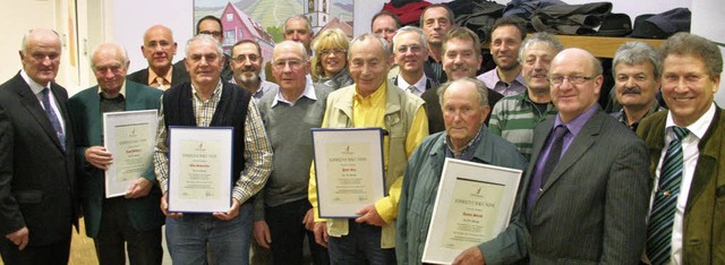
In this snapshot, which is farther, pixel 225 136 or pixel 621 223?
pixel 225 136

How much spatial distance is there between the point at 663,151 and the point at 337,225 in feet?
4.37

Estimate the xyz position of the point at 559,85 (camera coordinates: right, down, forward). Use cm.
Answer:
(65, -16, 223)

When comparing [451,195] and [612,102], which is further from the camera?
[612,102]

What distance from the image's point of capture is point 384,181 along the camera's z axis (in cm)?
282

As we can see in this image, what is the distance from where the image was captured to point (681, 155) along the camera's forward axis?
212 centimetres

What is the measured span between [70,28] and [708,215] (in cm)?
668

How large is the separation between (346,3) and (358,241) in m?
3.81

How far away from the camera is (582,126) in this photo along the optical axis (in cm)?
220

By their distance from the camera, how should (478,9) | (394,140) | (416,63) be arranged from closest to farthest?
1. (394,140)
2. (416,63)
3. (478,9)

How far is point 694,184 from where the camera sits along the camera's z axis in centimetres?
204

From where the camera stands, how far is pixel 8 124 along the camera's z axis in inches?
114

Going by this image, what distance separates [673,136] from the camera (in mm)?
2168

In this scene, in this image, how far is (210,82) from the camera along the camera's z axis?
2.98m

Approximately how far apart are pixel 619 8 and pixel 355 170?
9.89 feet

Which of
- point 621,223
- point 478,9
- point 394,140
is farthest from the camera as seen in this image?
point 478,9

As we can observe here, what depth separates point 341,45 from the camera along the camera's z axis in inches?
141

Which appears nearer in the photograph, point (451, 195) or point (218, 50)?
point (451, 195)

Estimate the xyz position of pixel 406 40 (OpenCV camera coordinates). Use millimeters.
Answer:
(224, -474, 3457)

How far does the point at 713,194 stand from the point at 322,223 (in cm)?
158

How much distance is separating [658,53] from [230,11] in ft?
13.7

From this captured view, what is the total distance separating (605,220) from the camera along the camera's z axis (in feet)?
6.86

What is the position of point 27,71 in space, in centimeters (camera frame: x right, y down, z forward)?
(-153, -28, 308)
